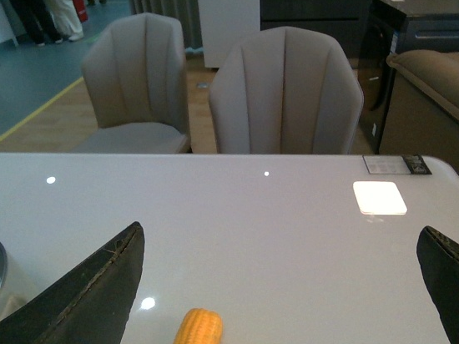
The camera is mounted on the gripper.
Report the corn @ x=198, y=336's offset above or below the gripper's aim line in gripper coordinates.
Down by 28.0 cm.
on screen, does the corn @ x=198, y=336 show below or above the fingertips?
Below.
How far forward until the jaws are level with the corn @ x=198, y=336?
14.3 cm.
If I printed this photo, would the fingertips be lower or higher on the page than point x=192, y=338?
Higher.
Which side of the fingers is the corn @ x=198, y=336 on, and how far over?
Left by 6.9 cm.
